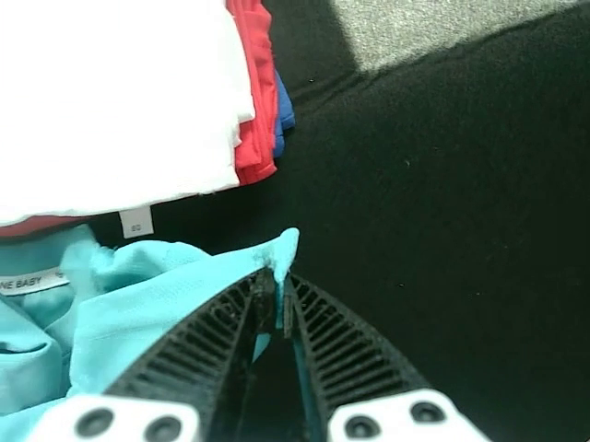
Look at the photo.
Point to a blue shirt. [284, 105]
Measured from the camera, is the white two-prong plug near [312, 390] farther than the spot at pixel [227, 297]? I'd need a view that shows the white two-prong plug, and this one doesn't.
